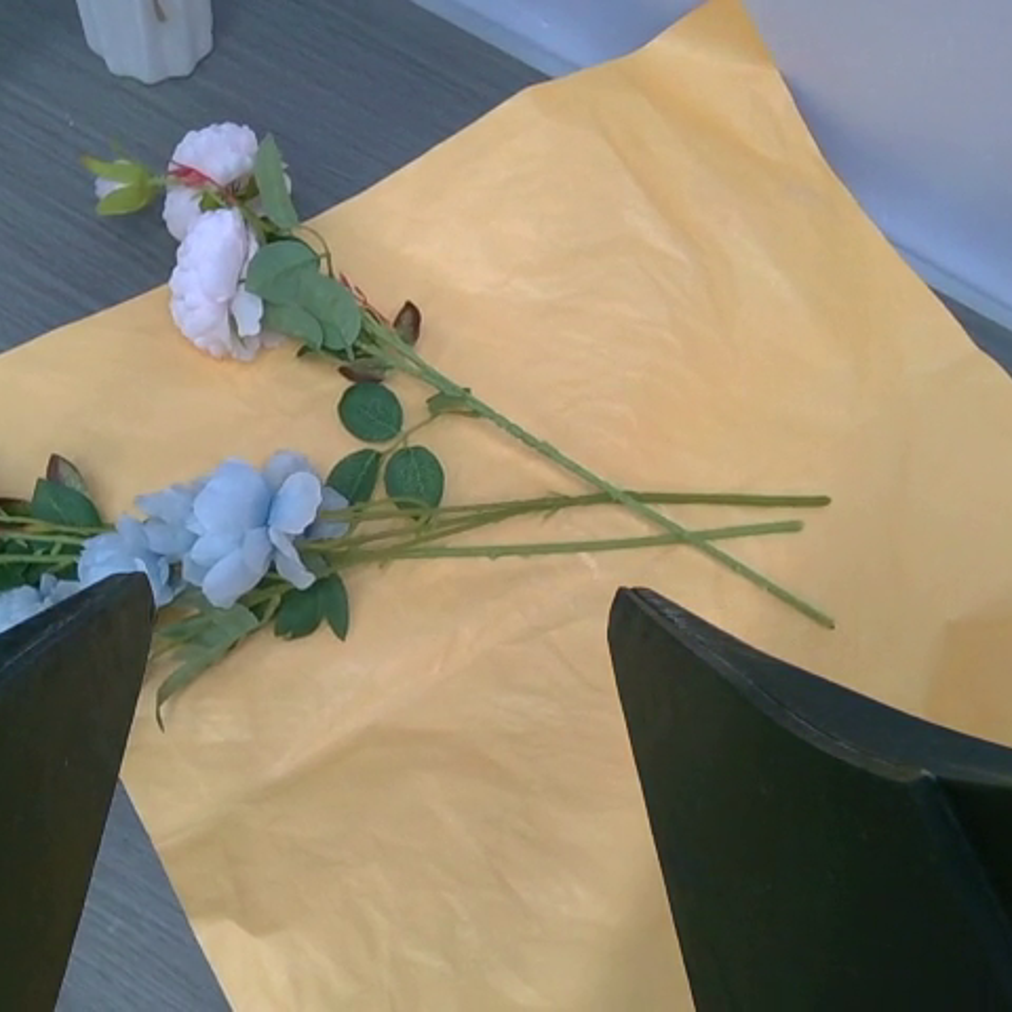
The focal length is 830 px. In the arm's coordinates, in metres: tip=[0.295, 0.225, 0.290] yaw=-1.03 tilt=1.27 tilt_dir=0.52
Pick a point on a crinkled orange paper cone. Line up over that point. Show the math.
Crinkled orange paper cone: at (395, 816)
Spot straight below the gripper: (333, 755)
Error right in the image ≈ 0.030 m
Error up in the image ≈ -0.028 m
Image right, in the arm's axes = (cos(yaw), sin(yaw)) = (cos(-1.03), sin(-1.03)) = (0.515, -0.857)
Image up, in the arm's axes = (-sin(yaw), cos(yaw)) = (0.857, 0.515)
Move = error right × image right + error up × image up = 0.030 × (0.515, -0.857) + (-0.028) × (0.857, 0.515) = (-0.009, -0.040) m
New position = tip + move = (0.295, 0.225) + (-0.009, -0.040) = (0.286, 0.185) m
Length of the move = √((-0.009)² + (-0.040)²) = 0.041 m
Lined up before the move (within 0.02 m)? 0.041 ≥ 0.02, so no
